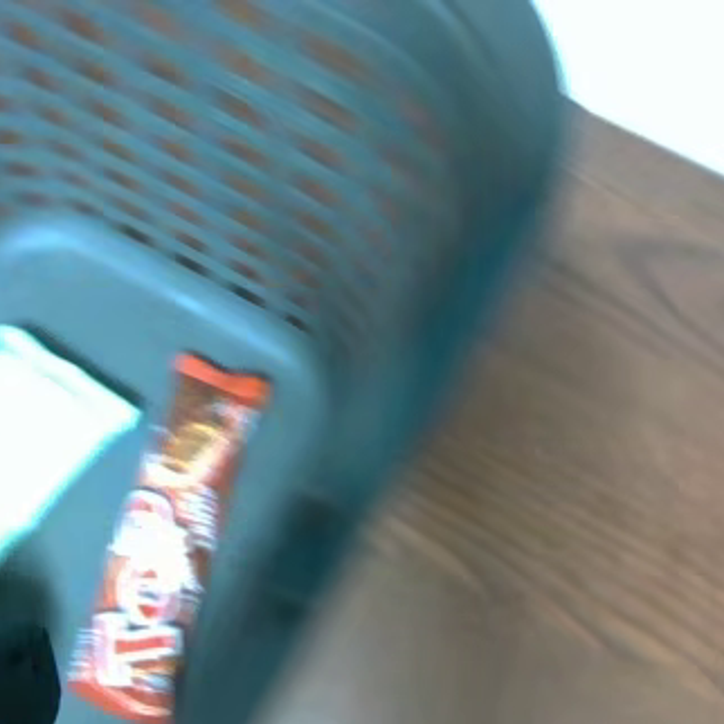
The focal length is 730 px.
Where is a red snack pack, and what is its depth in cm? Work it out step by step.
Position in the image: (129, 659)
Endpoints: (115, 714), (216, 369)
Span in the image = √((216 - 115)² + (714 - 369)²) = 359 px
Real span ≈ 17.5 cm
Depth = focal length · real span / span in the image = 730 · 17.5 / 359 = 35.6 cm
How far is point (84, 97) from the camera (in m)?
0.307
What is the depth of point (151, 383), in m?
0.395
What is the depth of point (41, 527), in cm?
36.9
